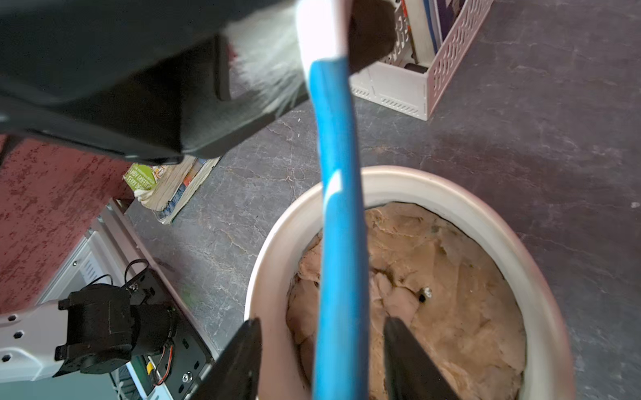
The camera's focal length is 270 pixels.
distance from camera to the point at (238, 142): 9.0 cm
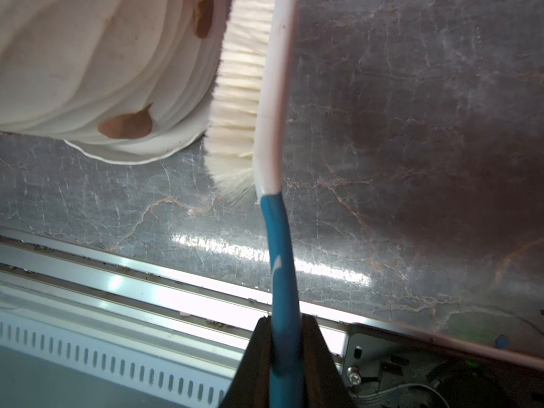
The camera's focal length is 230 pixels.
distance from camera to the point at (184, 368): 23.9 cm
